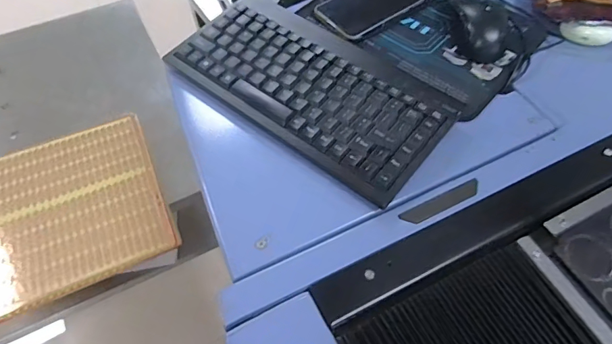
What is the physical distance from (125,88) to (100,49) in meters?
0.11

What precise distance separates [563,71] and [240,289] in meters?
0.43

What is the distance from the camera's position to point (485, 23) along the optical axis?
487mm

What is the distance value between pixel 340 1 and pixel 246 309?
0.40 metres

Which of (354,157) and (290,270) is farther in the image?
(354,157)

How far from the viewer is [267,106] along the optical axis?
1.390ft

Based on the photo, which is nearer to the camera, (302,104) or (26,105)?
(302,104)

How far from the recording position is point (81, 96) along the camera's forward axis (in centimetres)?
85.2

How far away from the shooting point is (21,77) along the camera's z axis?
86.4cm

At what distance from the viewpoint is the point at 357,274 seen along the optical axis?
1.141 feet

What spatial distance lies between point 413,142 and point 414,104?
4.5cm

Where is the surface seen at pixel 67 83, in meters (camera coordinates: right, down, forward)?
(-0.490, -0.181, 0.860)

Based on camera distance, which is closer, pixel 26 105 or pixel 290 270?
pixel 290 270

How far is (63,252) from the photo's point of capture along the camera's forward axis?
0.63 meters

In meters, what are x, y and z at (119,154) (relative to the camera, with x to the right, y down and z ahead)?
(-0.329, -0.030, 0.738)

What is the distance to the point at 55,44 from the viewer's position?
2.989ft

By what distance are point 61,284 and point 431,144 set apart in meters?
0.55

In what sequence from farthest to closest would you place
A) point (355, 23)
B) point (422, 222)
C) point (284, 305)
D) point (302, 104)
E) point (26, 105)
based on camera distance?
1. point (26, 105)
2. point (355, 23)
3. point (302, 104)
4. point (422, 222)
5. point (284, 305)

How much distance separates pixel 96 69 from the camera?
886 millimetres

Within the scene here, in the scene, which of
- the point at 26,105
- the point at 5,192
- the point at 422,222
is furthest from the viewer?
the point at 26,105

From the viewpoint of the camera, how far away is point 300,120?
413mm

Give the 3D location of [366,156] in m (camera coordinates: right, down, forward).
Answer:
(0.056, -0.014, 0.389)

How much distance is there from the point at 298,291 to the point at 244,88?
0.712 feet
